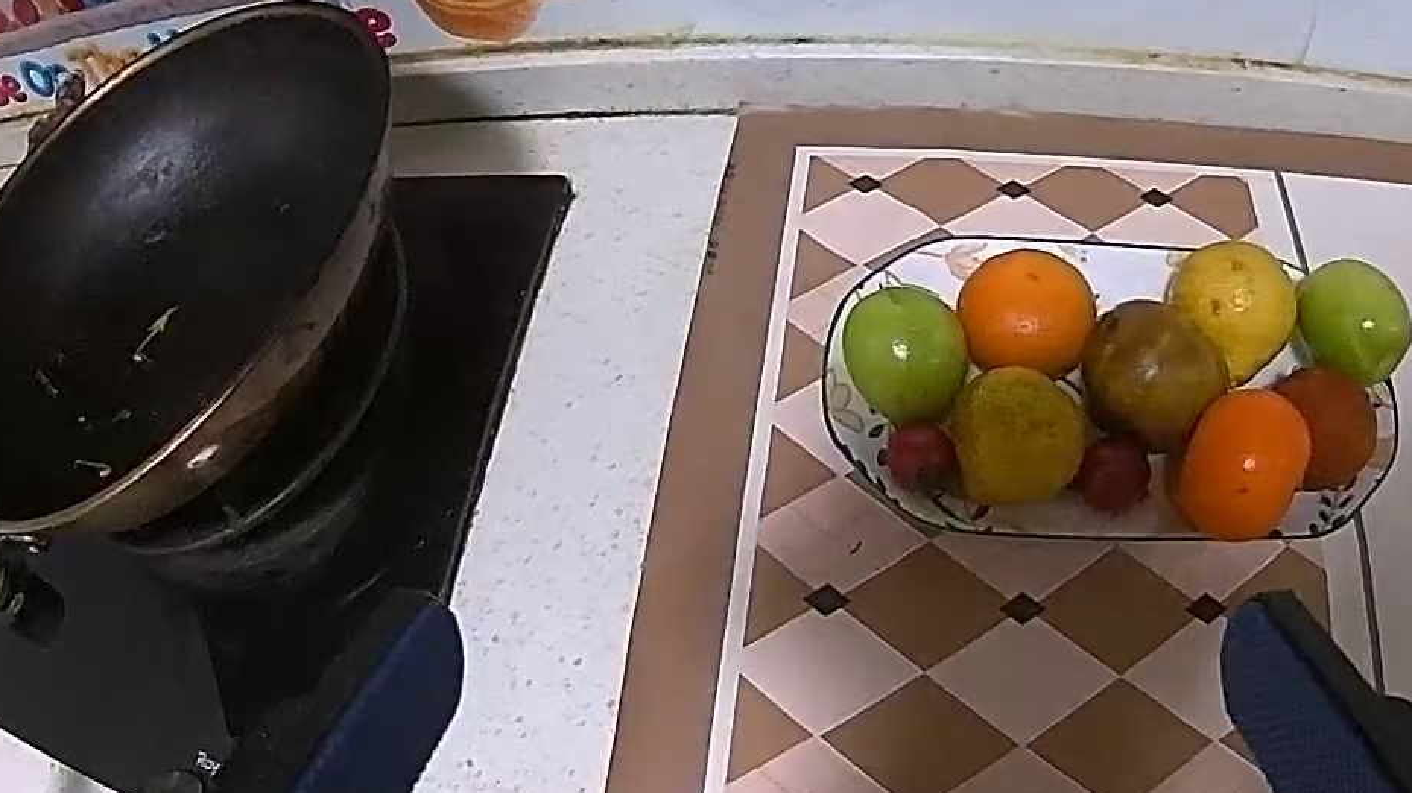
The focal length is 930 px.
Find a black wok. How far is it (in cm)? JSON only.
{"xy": [148, 266], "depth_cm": 42.9}
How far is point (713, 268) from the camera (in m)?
0.494
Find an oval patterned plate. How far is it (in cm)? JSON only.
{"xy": [1359, 494], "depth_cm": 36.8}
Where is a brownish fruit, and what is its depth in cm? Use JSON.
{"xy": [1154, 375], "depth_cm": 36.8}
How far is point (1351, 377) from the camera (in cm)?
38.1
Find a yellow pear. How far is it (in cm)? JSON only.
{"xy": [1230, 292], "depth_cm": 39.1}
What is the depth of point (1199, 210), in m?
0.503
